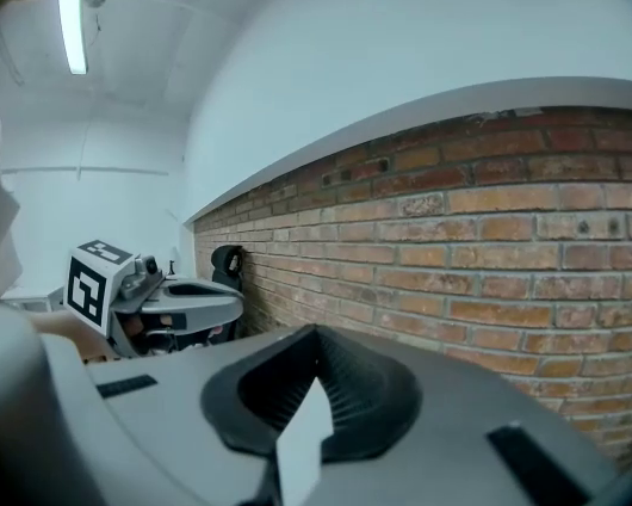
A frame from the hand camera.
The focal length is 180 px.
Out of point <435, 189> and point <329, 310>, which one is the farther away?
I'd go with point <329, 310>.
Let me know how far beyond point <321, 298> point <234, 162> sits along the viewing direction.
My estimate is 10.2 cm.
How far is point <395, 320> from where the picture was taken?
42.8 cm, roughly.
